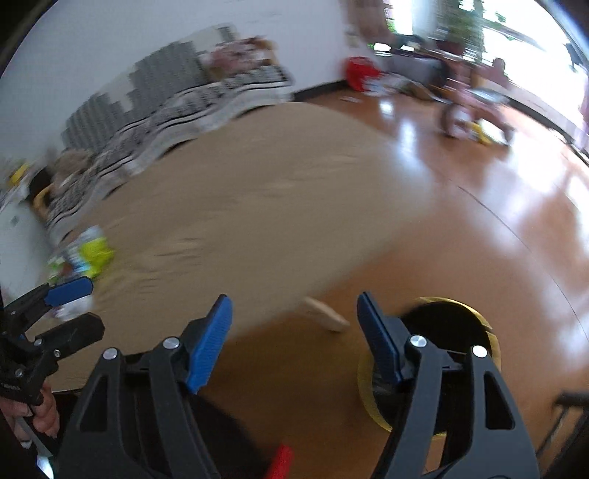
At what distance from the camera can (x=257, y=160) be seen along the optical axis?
0.349m

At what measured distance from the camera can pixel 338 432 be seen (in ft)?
1.334

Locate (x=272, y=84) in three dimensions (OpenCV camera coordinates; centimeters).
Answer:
(-11.4, -78.3, 91.5)

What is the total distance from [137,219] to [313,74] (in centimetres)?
203.8

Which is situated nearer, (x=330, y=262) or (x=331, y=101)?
(x=330, y=262)

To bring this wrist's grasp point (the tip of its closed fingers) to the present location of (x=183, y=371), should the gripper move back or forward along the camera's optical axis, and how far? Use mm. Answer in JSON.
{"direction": "back", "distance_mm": 68}

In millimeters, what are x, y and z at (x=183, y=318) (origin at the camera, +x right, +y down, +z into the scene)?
(-114, 77, 201)

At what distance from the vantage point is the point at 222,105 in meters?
0.882

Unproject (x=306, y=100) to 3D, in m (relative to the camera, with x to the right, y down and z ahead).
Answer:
(0.099, -1.308, 1.778)

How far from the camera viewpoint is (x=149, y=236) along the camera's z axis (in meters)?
0.301

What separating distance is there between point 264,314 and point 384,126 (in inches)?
56.18

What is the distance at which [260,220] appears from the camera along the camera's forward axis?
0.260m

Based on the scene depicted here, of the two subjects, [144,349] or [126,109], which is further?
[126,109]

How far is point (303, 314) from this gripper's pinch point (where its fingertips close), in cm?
30.6

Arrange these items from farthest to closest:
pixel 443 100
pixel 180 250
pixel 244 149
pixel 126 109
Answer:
pixel 443 100, pixel 126 109, pixel 244 149, pixel 180 250

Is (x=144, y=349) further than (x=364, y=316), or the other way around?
(x=144, y=349)

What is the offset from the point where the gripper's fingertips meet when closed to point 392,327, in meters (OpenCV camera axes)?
(0.039, -0.002, -0.047)

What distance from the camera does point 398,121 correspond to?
1.247m

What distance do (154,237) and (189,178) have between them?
0.139m

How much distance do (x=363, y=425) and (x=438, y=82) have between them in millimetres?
2611

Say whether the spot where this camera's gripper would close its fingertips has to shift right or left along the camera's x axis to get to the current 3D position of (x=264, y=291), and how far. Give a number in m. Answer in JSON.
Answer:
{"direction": "left", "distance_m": 0.030}

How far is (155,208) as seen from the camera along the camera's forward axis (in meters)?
0.348

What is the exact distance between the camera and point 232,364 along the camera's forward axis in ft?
1.910

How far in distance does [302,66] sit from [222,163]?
6.091ft

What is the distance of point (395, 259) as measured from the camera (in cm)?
67.7

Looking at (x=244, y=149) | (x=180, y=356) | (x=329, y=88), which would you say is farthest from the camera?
(x=329, y=88)

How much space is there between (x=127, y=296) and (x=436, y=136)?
1.534 m
